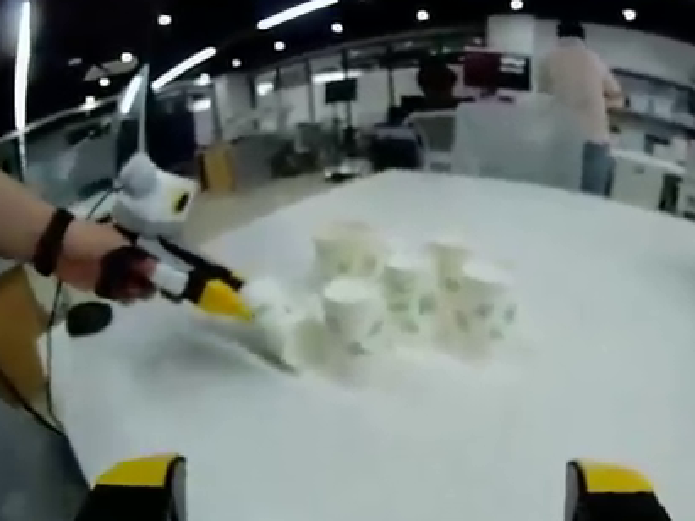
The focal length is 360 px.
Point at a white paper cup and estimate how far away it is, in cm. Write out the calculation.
Pixel: (355, 317)
Edges: (351, 278), (359, 356)
Span in the image = sqrt((359 - 351)**2 + (356 - 278)**2) = 78 px
Real span ~ 6.6 cm
Depth = focal length * real span / span in the image = 360 * 6.6 / 78 = 30.5 cm
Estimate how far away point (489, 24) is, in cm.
365.0
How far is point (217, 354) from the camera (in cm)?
36.8
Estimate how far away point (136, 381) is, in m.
0.33
